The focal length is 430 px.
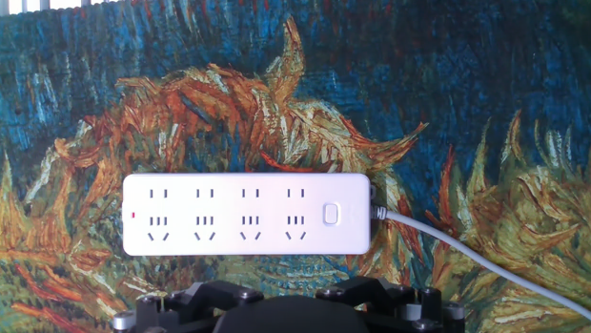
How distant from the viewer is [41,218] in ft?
1.39

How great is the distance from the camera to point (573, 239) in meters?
0.43

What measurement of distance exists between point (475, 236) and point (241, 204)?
23.3 centimetres

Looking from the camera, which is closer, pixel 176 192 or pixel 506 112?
pixel 176 192

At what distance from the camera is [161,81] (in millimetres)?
425

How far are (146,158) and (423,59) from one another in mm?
291

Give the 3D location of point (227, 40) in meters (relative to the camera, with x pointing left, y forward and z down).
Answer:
(0.067, 0.426, -0.124)

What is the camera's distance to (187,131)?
42.6cm

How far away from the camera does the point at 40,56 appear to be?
0.42 metres

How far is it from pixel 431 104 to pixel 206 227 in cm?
24.9

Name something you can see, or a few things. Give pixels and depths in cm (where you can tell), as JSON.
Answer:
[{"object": "power strip", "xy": [244, 216], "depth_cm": 39.8}, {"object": "small rounded button", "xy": [330, 216], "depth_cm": 40.0}, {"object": "cable", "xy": [467, 253]}, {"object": "tiny red light", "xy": [132, 216], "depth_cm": 39.8}]

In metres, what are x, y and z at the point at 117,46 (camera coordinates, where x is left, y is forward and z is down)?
(0.174, 0.424, -0.118)

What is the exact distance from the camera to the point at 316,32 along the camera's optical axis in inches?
16.78

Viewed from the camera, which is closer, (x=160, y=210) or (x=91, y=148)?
(x=160, y=210)

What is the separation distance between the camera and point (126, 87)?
42.5 cm

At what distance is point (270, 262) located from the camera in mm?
428

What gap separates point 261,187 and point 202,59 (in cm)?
14.1
